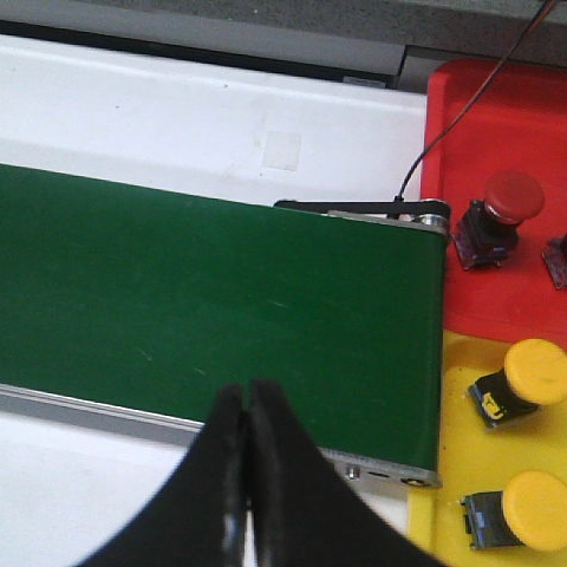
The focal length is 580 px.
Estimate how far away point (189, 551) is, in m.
0.06
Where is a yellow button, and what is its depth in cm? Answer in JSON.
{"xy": [540, 507], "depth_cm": 28.9}
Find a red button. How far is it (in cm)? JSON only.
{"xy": [514, 197], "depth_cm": 37.7}
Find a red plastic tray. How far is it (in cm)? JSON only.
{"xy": [543, 123], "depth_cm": 50.5}
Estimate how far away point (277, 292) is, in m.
0.35
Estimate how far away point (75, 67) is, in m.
0.55
